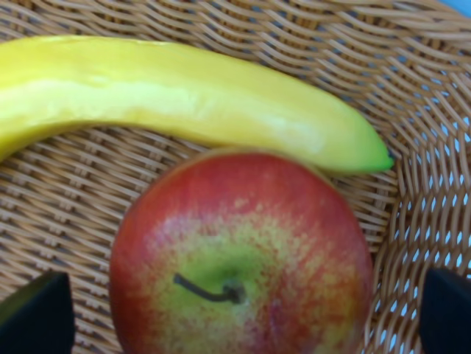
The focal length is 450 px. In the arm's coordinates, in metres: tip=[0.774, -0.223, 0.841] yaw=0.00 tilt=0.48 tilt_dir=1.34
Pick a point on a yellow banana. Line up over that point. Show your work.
Yellow banana: pixel (184, 96)
Spot straight below the gripper: (246, 290)
Error right in the image: about -0.016 m
Error up in the image: about 0.060 m
Image right, in the arm's axes = (cos(yaw), sin(yaw)) = (cos(0.00), sin(0.00)) = (1.000, 0.000)
Image up, in the arm's axes = (-sin(yaw), cos(yaw)) = (0.000, 1.000)
Move = error right * image right + error up * image up = -0.016 * (1.000, 0.000) + 0.060 * (0.000, 1.000) = (-0.016, 0.060) m
Target = tip + move = (0.774, -0.223) + (-0.016, 0.060) = (0.758, -0.163) m
Length of the move = sqrt((-0.016)^2 + 0.060^2) = 0.062 m
Already lined up (within 0.02 m)? 0.062 >= 0.02, so no
